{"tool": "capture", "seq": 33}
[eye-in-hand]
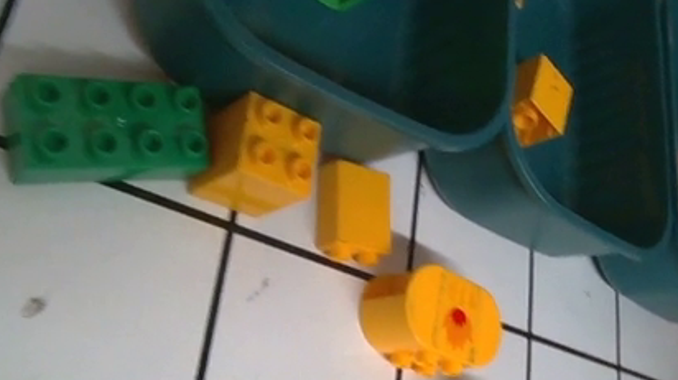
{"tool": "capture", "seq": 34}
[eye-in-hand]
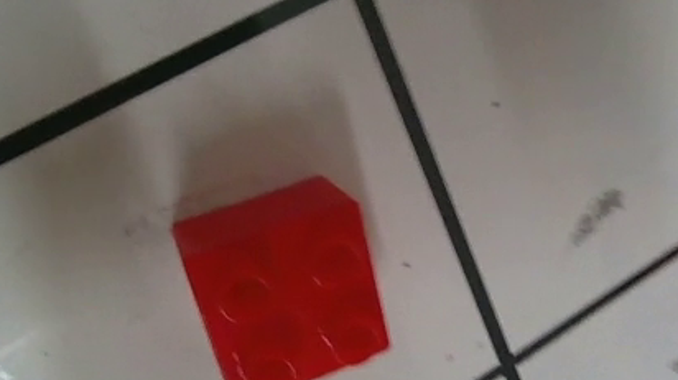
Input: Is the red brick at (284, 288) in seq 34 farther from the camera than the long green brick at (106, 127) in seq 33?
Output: No
